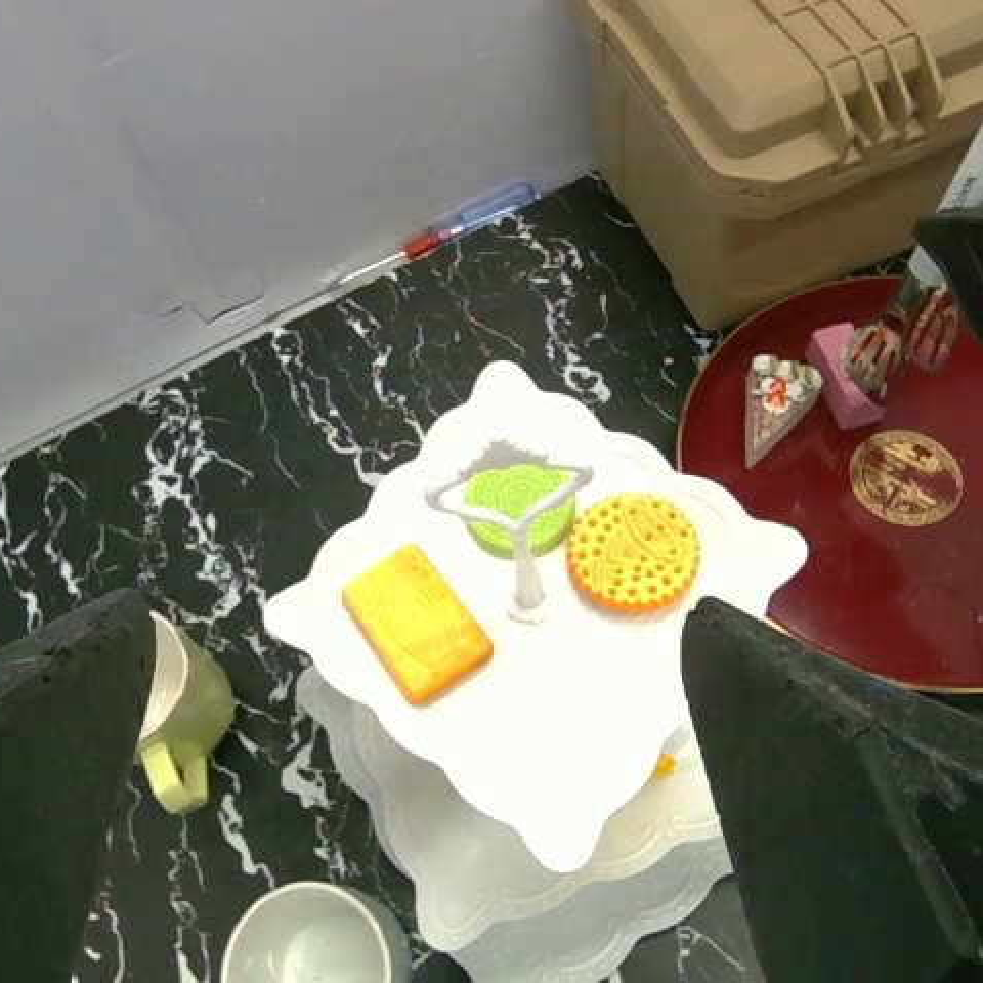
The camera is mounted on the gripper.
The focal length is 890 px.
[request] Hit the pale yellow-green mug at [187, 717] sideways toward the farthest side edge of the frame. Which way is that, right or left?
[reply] Right.
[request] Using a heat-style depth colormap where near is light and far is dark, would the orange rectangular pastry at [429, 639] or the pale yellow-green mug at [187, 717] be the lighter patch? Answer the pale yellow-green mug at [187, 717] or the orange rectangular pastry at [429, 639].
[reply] The orange rectangular pastry.
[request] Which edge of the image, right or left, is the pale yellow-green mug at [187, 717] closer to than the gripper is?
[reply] Left.
